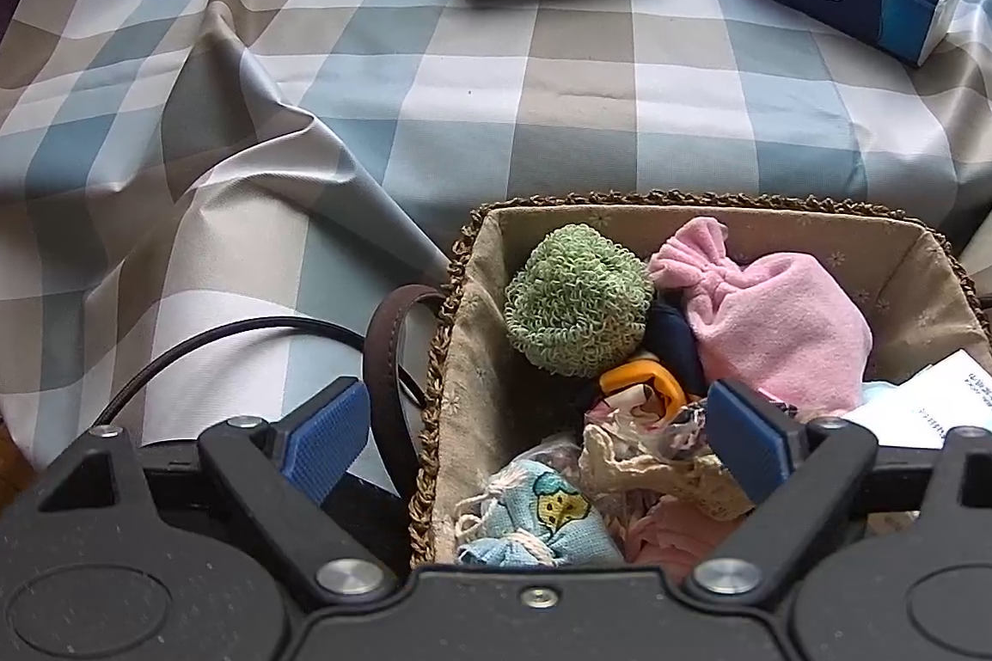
Tell me the width of the green fuzzy ball at column 580, row 296 in the real world.
2.2 inches, roughly.
What's the camera depth reading for the green fuzzy ball at column 580, row 296?
Estimated at 9.6 inches.
What is the Euclidean distance between the pink cloth at column 772, row 323 and the green fuzzy ball at column 580, row 296?
Straight line: 2.9 inches.
How far back from the lens is the pink cloth at column 772, row 323?
Looks like 9.1 inches.
